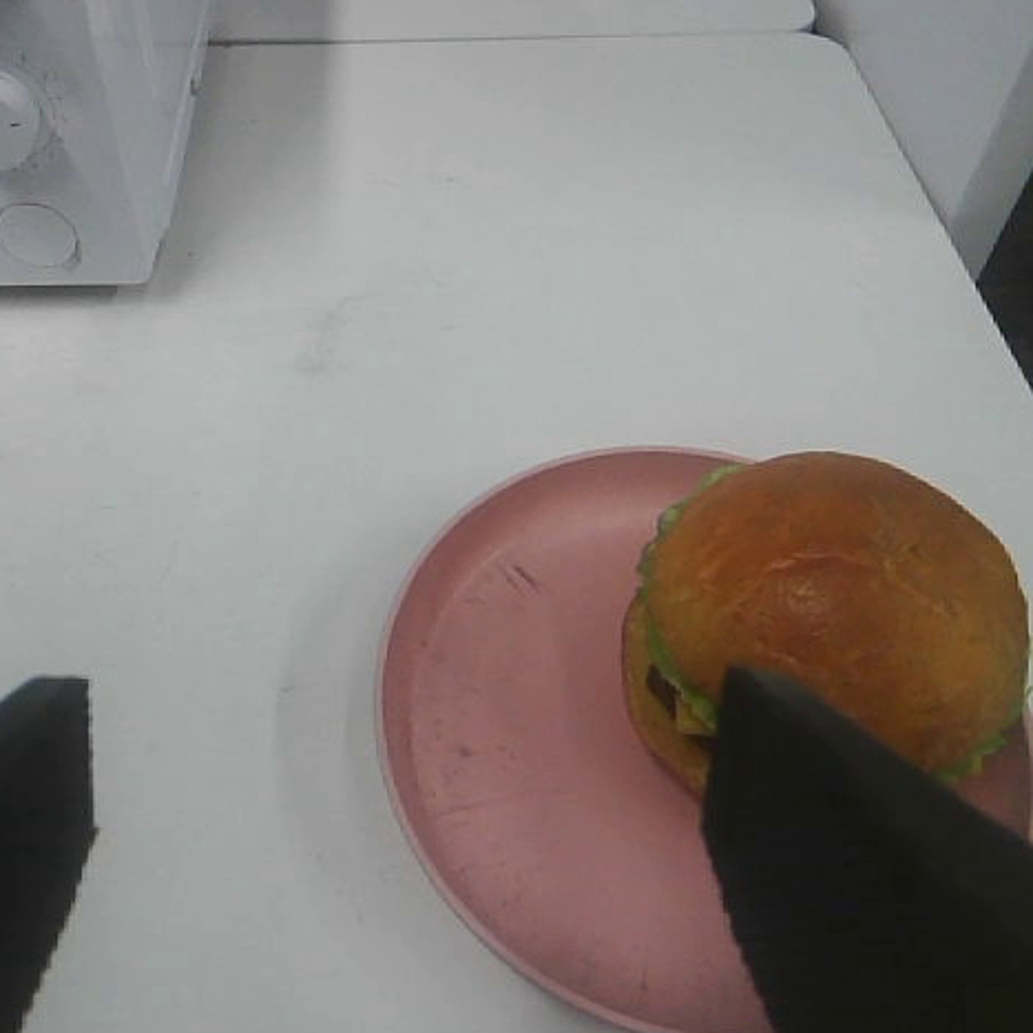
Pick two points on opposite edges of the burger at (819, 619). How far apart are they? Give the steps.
Physical size ~ 11.7 cm
Endpoints: (627, 626), (1027, 612)
Size in the image = sqrt((1027 - 627)**2 + (626 - 612)**2) = 400 px
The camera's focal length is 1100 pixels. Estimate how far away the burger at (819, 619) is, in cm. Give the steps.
Depth = focal length * physical size / size in the image = 1100 * 11.7 / 400 = 32.2 cm
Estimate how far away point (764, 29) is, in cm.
68.9
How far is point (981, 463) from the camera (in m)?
0.459
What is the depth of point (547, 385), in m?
0.493
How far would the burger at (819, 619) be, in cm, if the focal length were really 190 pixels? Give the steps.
Depth = focal length * physical size / size in the image = 190 * 11.7 / 400 = 5.6 cm
